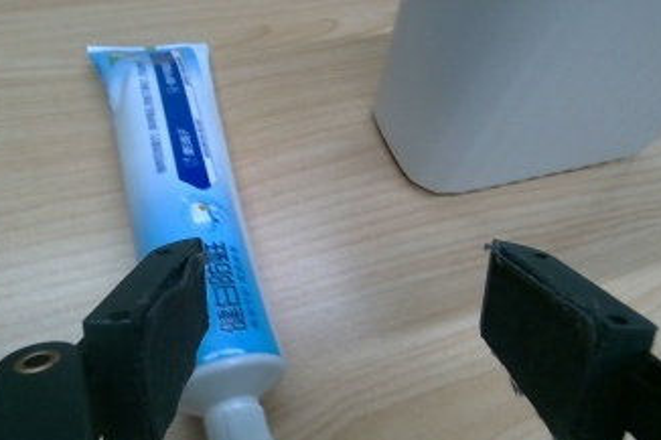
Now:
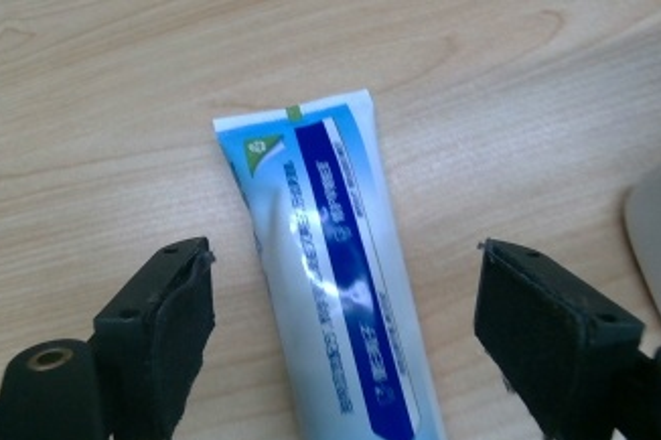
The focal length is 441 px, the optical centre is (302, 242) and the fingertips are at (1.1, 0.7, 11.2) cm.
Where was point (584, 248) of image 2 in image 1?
[352, 133]
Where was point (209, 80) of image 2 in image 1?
[90, 33]
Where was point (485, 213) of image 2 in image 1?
[285, 113]
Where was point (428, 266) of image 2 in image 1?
[243, 140]
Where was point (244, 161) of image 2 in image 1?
[106, 61]
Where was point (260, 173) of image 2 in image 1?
[117, 66]
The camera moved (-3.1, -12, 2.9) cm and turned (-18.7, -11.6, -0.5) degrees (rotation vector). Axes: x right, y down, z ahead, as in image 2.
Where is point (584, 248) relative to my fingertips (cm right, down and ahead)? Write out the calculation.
Same point in image 1: (352, 133)
Lens distortion: small
Without the rotation = (352, 133) rotated by (18.7, 11.6, 0.5) degrees = (464, -50)
Shift in y = -50 - 248 = -298 px
Pixels from centre = -50 - 242 = -292 px
Depth = (focal length * move down - pixels from centre * move ahead) / shift = (441 * (-12) - (-292) * 2.9) / (-298) = (-5292 - (-846.8)) / (-298) = -4445.2 / (-298) = 14.9 cm
Right of the camera ≈ 9.7 cm
Down from the camera ≈ 0.2 cm
From the fingertips = (right, down, depth) - fingertips = (9.7, 0.2, 14.9) - (1.1, 0.7, 11.2) = (8.6, -0.5, 3.7) cm
Between the fingers? no
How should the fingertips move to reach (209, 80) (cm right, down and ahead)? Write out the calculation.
Same point in image 1: (90, 33)
Lens distortion: small
Without the rotation = (90, 33) rotated by (18.7, 11.6, 0.5) degrees = (158, -157)
Shift in y = -157 - 80 = -237 px
Pixels from centre = -157 - 242 = -399 px
Depth = (focal length * move down - pixels from centre * move ahead) / shift = (441 * (-12) - (-399) * 2.9) / (-237) = (-5292 - (-1157.1)) / (-237) = -4134.9 / (-237) = 17.4 cm
Right of the camera = (x - centre x) * depth / focal length = (209 - 302) * 17.4 / 441 = -3.7 cm
Down from the camera = (y - centre y) * depth / focal length = (80 - 242) * 17.4 / 441 = -6.4 cm
From the fingertips = (right, down, depth) - fingertips = (-3.7, -6.4, 17.4) - (1.1, 0.7, 11.2) = (-4.8, -7.1, 6.2) cm
Between the fingers? no
